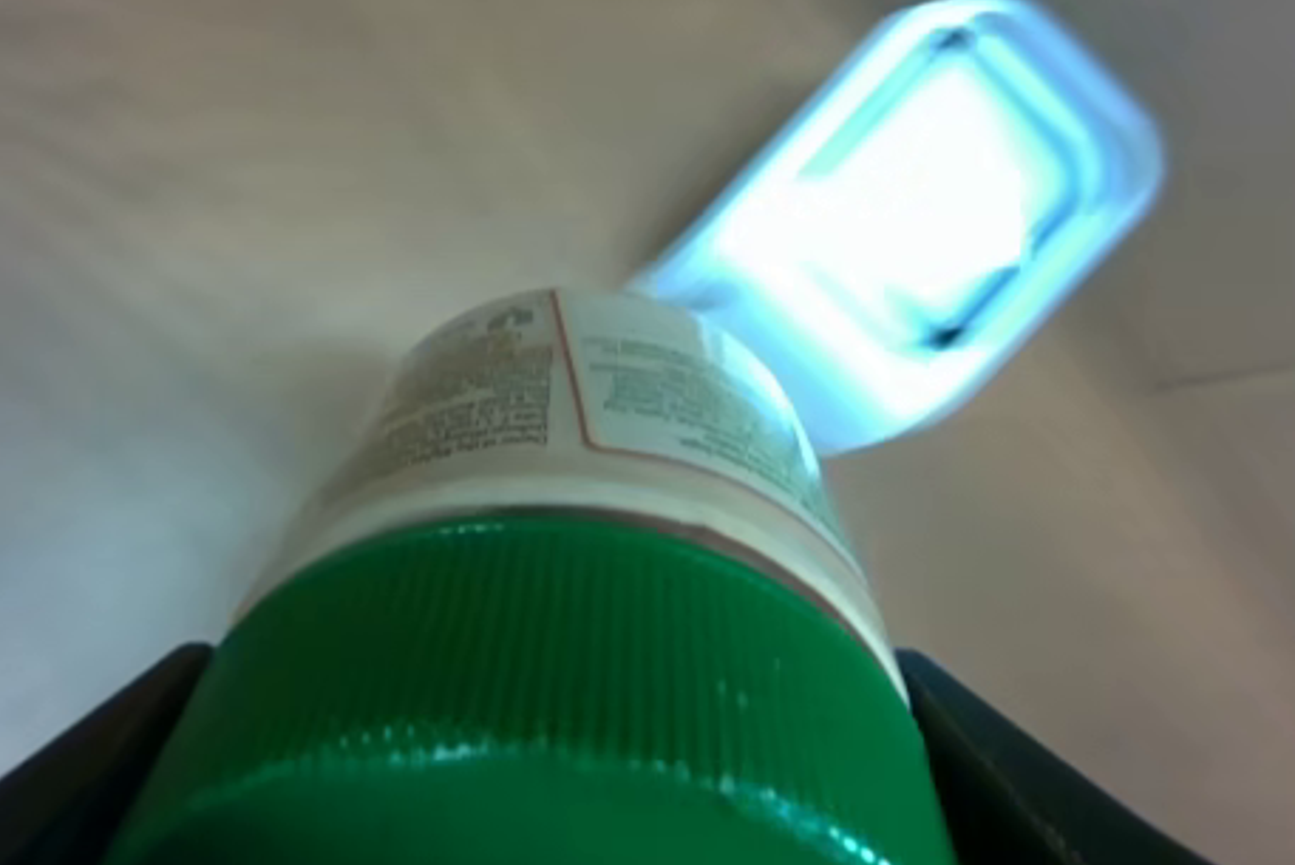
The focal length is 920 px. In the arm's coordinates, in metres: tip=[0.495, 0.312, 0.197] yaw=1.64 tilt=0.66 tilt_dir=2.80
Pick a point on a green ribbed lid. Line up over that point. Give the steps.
Green ribbed lid: at (531, 690)
Where the gripper would land: (556, 696)
Error right in the image ≈ -0.013 m
Error up in the image ≈ 0.007 m
Image right, in the arm's axes = (cos(yaw), sin(yaw)) = (cos(1.64), sin(1.64)) = (-0.069, 0.998)
Image up, in the arm's axes = (-sin(yaw), cos(yaw)) = (-0.998, -0.069)
Move = error right · image right + error up · image up = -0.013 · (-0.069, 0.998) + 0.007 · (-0.998, -0.069) = (-0.006, -0.013) m
Goal = tip + move = (0.495, 0.312) + (-0.006, -0.013) = (0.489, 0.299) m
Distance to move = √((-0.006)² + (-0.013)²) = 0.014 m
Lined up before the move (within 0.02 m)? 0.014 < 0.02, so yes
